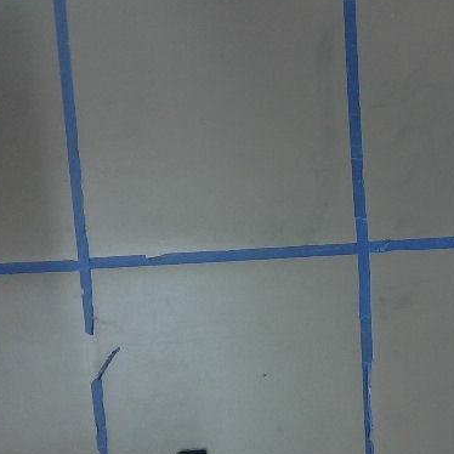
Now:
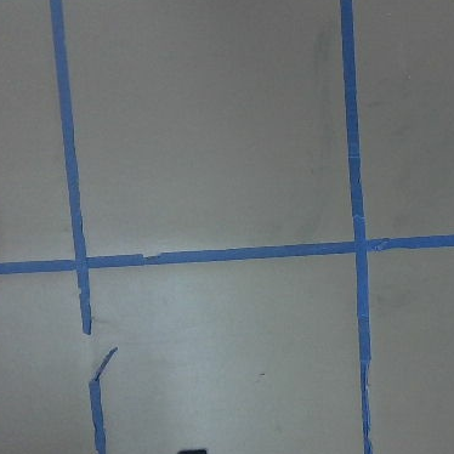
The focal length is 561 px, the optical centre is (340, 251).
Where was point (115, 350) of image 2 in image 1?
[118, 350]
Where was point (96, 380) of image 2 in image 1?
[98, 380]
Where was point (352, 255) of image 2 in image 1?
[354, 256]
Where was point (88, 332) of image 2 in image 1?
[90, 332]
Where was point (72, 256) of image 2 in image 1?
[74, 257]
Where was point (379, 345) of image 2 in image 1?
[381, 346]
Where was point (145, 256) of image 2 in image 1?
[147, 257]
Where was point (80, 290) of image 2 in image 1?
[83, 291]
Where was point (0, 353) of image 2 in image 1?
[2, 353]
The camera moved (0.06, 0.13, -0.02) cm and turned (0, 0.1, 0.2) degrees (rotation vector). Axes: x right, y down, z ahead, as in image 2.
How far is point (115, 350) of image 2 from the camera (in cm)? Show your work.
In image 1: (118, 350)
Lens distortion: small
Corrected for the turn = (118, 350) rotated by (0, -0.1, -0.2) degrees = (117, 351)
Parallax in x = 117 - 115 = 2 px, too small to triangulate
Depth by eye ≈ 50.5 cm
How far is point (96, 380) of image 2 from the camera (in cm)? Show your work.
In image 1: (98, 380)
Lens distortion: small
Corrected for the turn = (98, 380) rotated by (0, -0.1, -0.2) degrees = (97, 381)
Parallax in x = 97 - 96 = 1 px, too small to triangulate
Depth by eye ≈ 50.8 cm
